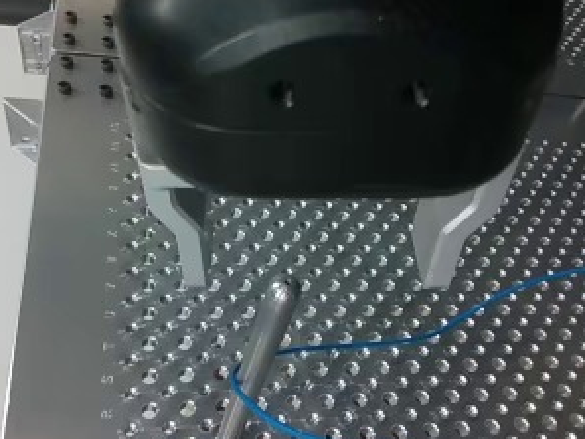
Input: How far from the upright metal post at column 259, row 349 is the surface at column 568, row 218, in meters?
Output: About 0.360 m
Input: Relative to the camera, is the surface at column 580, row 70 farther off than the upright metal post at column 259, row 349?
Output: Yes
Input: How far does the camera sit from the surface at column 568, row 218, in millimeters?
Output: About 493 mm
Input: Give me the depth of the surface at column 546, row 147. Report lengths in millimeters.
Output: About 547 mm
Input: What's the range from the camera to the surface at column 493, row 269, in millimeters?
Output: About 439 mm
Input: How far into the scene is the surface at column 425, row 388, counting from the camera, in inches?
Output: About 14.4 in
